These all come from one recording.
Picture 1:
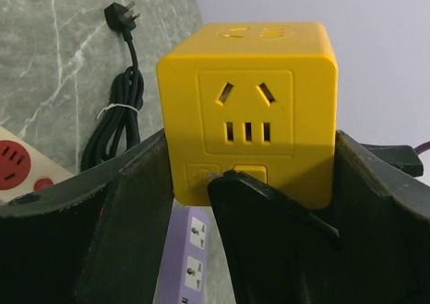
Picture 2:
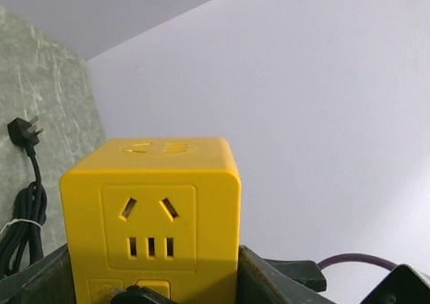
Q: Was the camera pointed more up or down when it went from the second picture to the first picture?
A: down
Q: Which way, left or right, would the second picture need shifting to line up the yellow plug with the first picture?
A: right
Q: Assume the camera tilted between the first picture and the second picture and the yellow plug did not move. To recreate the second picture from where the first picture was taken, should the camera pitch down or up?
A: up
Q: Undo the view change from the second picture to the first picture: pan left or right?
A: right
